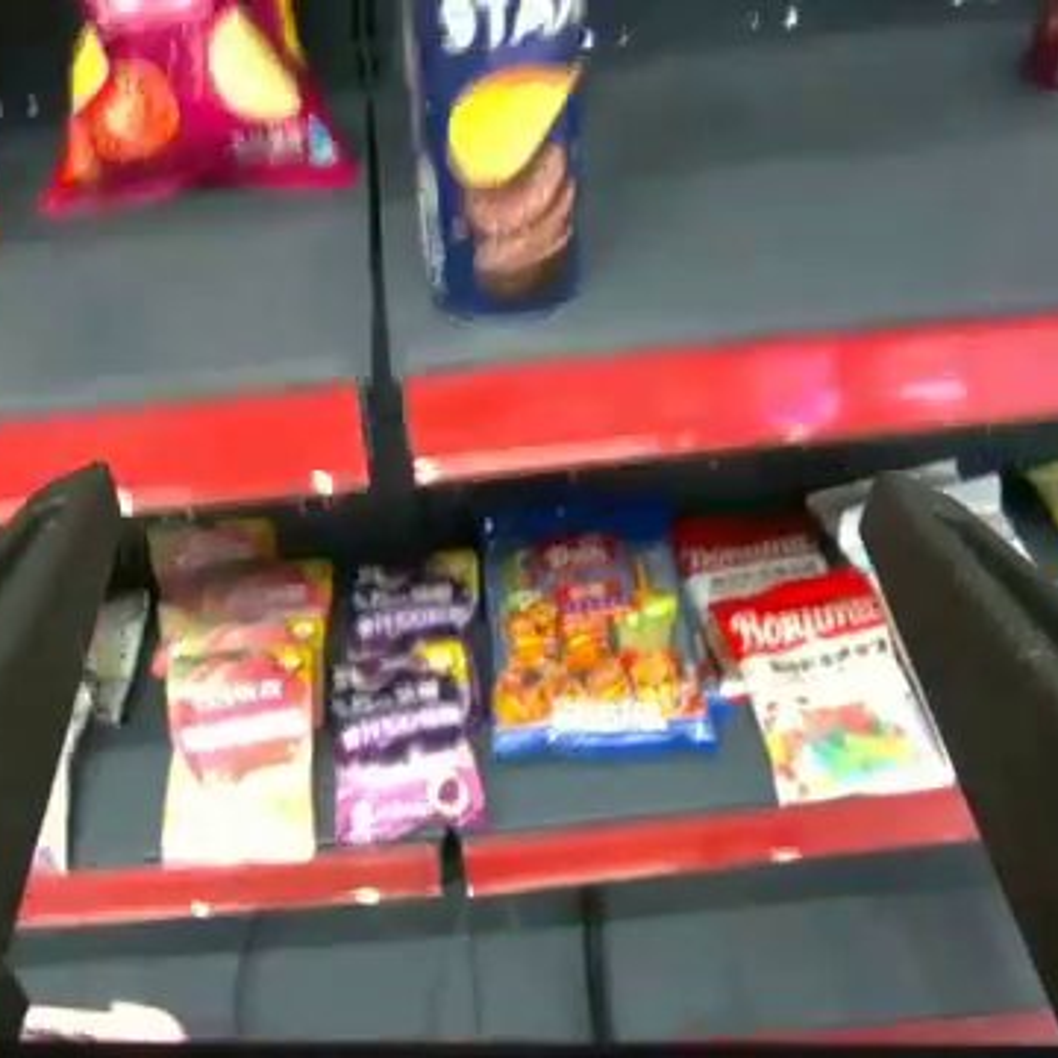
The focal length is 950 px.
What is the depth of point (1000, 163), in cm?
45.1
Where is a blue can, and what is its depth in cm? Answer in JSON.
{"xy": [495, 48], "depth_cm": 31.4}
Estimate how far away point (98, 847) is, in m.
0.697
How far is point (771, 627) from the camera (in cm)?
72.9
